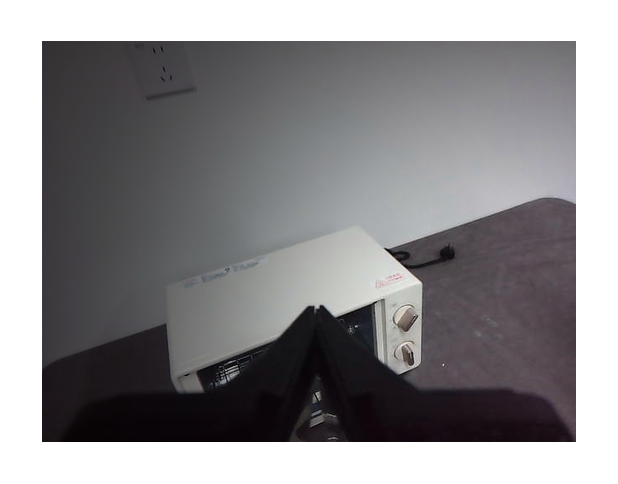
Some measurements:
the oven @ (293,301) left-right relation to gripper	Left
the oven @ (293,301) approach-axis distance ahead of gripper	377 millimeters
